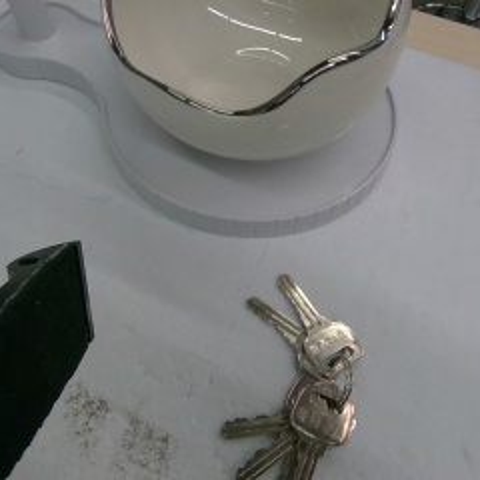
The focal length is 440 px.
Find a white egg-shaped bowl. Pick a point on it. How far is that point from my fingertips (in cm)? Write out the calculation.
Where the fingertips would meet: at (281, 273), depth ≈ 11.2 cm
White egg-shaped bowl: at (255, 75), depth ≈ 24.7 cm
Forward = object depth - fingertip depth = 24.7 - 11.2 = 13.5 cm
Right of the fingertips ≈ -0.4 cm
Down from the fingertips ≈ -10.3 cm
Straight-line distance = √(forward² + right² + down²) = √(13.5² + (-0.4)² + (-10.3)²) = 17.0 cm
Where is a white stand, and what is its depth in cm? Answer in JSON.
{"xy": [241, 199], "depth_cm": 21.6}
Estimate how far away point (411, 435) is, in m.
0.178
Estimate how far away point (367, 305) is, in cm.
20.6
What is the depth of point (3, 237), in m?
0.212
